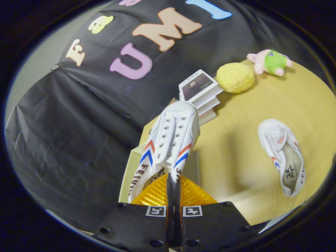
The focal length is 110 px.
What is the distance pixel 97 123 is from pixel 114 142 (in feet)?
0.861

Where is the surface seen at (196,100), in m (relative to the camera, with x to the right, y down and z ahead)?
(0.109, -0.114, 0.420)

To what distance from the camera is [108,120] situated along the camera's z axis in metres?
0.985

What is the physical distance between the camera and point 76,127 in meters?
0.748

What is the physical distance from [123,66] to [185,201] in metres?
1.073

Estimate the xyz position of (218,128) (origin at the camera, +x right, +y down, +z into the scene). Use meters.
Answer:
(0.187, 0.010, 0.395)

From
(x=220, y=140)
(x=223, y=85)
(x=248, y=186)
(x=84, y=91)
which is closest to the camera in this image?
(x=248, y=186)

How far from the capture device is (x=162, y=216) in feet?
0.168

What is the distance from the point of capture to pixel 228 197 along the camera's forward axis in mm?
211

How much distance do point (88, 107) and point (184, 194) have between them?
1179 mm

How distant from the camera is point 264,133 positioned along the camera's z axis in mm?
205

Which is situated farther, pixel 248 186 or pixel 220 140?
pixel 220 140

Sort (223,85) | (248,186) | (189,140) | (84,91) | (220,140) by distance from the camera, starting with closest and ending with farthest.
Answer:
1. (189,140)
2. (248,186)
3. (220,140)
4. (223,85)
5. (84,91)

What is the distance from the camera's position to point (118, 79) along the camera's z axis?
0.914m

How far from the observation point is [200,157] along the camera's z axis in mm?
377

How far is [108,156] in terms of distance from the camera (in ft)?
2.680

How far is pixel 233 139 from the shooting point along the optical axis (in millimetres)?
317

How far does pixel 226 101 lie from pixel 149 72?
68.6 centimetres

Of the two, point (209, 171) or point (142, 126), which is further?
point (142, 126)

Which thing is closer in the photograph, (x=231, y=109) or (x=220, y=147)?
(x=220, y=147)

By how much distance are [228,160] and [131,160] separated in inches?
13.56

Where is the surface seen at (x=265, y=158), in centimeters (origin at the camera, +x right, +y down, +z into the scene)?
(24.4, 9.2, 20.2)

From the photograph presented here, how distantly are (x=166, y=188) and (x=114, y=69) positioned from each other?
3.603ft
